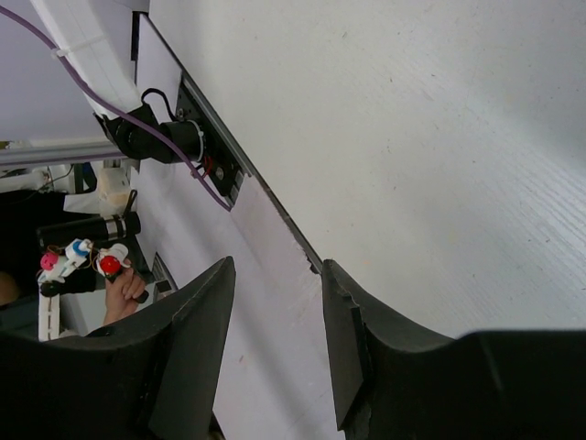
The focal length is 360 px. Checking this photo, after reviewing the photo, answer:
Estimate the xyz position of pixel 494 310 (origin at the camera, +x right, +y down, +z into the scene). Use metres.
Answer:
(0.152, 0.064, 0.269)

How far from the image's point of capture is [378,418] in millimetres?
68

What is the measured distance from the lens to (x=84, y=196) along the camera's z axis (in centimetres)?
94.8

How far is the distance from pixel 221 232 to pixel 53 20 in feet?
1.18

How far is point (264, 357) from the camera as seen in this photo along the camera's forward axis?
1.951 ft

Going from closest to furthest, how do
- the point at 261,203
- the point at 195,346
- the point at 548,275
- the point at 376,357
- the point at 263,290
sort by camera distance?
the point at 376,357 → the point at 195,346 → the point at 548,275 → the point at 261,203 → the point at 263,290

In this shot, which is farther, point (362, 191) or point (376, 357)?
point (362, 191)

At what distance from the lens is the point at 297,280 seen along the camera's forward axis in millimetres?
459

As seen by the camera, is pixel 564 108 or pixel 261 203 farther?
pixel 261 203

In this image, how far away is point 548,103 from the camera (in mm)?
216

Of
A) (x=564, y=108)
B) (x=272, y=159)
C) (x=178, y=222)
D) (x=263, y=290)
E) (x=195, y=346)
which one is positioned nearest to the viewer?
(x=195, y=346)

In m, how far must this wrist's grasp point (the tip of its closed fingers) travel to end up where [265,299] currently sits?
0.41

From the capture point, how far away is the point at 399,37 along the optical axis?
28.1cm

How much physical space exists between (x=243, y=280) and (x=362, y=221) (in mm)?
300

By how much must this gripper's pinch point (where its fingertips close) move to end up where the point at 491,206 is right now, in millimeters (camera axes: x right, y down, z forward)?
(148, -30, 106)

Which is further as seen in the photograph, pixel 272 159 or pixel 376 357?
pixel 272 159

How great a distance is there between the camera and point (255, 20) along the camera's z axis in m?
0.41

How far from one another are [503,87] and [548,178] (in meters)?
0.07

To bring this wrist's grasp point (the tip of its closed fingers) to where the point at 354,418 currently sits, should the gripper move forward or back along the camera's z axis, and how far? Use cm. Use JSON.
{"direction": "back", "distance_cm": 6.8}

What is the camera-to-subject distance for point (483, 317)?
0.909 feet

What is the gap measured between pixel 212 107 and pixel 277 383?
0.44m

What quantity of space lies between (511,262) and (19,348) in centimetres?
28.4

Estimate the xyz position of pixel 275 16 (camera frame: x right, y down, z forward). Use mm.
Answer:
(-20, -229, 389)

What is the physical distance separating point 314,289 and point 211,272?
0.32m

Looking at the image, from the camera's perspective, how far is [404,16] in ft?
0.90

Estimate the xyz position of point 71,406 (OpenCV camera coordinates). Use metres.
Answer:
(-0.027, 0.022, 0.044)

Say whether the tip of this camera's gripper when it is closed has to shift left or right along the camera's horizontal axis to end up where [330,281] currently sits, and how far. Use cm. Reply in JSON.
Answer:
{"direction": "right", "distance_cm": 1.9}
